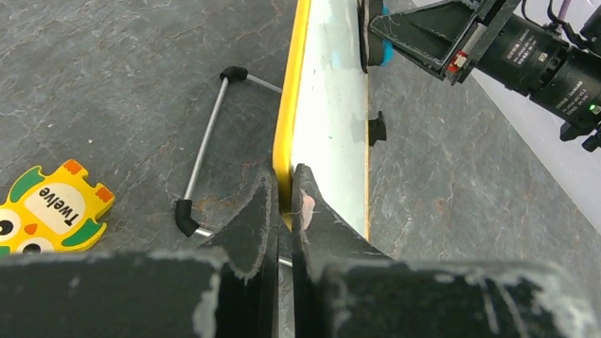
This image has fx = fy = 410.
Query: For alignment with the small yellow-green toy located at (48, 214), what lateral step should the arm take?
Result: Left 13 centimetres
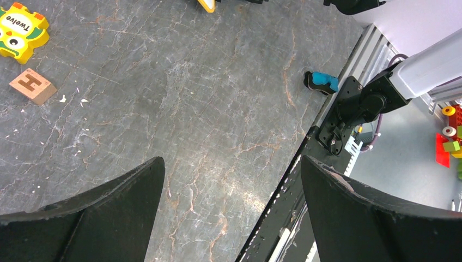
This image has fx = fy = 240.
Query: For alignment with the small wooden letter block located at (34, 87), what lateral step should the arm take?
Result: Left 24 centimetres
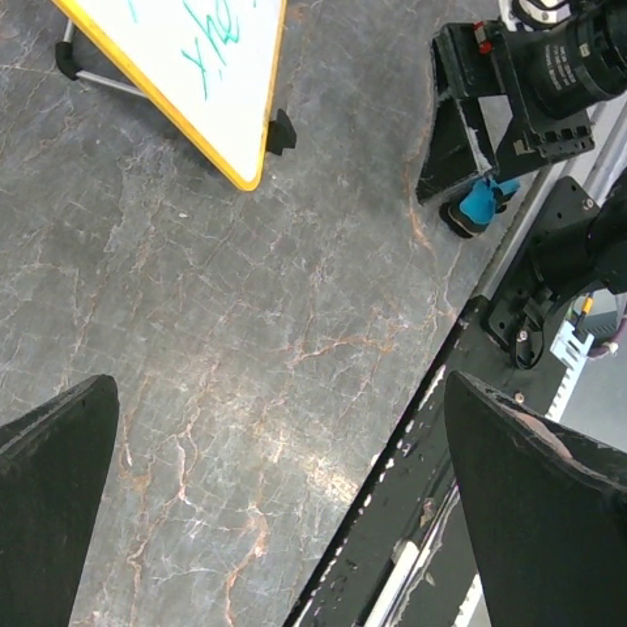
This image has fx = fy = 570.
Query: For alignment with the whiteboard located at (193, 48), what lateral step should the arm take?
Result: Left 5 centimetres
